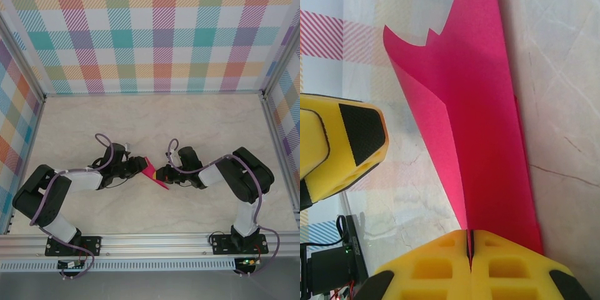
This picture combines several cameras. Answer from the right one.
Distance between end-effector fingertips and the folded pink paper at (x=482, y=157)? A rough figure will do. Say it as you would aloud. Thirty-three millimetres.
